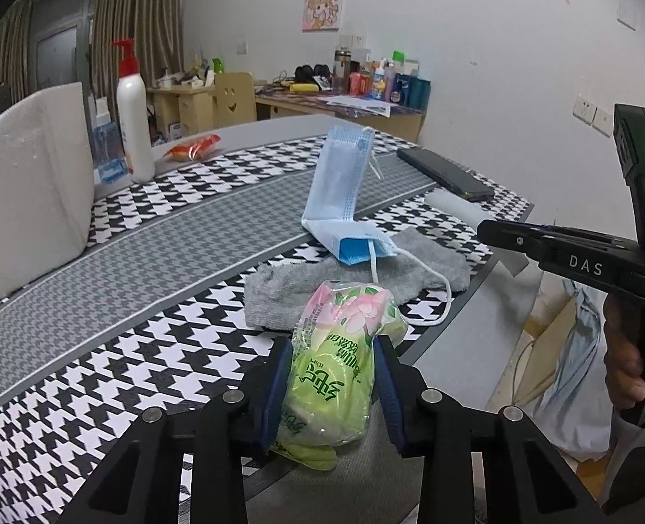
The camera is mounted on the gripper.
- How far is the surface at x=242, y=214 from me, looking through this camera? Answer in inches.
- approx. 9.9 inches
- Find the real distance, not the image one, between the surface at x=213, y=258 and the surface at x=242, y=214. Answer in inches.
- approx. 2.6 inches
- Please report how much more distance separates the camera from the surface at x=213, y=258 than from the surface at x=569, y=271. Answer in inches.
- approx. 4.1 inches
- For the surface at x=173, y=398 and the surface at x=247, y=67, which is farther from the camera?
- the surface at x=247, y=67
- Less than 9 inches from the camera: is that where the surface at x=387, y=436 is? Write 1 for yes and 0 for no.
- 1
